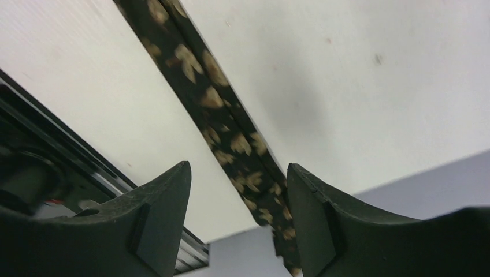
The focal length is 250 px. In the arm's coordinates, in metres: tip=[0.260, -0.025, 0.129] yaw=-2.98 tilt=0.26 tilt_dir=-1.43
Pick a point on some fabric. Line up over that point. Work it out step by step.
Fabric: pixel (157, 18)
Going straight down, the gripper lands at: (239, 86)
Gap right in the image ≈ -0.064 m
Gap up in the image ≈ 0.065 m
Image right, in the arm's axes = (cos(yaw), sin(yaw)) = (cos(-2.98), sin(-2.98)) = (-0.987, -0.161)
Image up, in the arm's axes = (-sin(yaw), cos(yaw)) = (0.161, -0.987)
Move = gap right × image right + gap up × image up = -0.064 × (-0.987, -0.161) + 0.065 × (0.161, -0.987) = (0.074, -0.054) m
Goal = tip + move = (0.260, -0.025) + (0.074, -0.054) = (0.334, -0.079) m
Distance to move = √(0.074² + (-0.054)²) = 0.092 m
Already lined up (within 0.02 m)? 0.092 ≥ 0.02, so no
